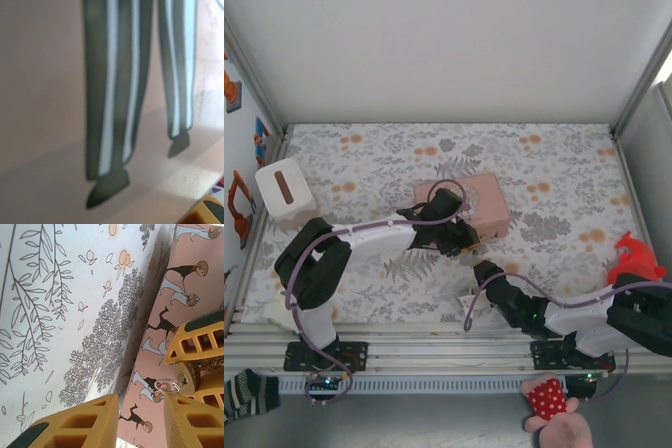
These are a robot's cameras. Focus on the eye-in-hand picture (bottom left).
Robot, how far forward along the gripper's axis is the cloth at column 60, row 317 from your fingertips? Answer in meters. Something like 0.027 m.
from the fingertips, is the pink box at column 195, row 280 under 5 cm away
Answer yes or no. No.
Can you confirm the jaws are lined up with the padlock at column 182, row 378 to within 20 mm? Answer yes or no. No.
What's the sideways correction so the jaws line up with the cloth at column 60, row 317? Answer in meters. 0.045 m left or so.
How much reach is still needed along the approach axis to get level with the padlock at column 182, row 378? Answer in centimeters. The padlock at column 182, row 378: 3.6 cm.
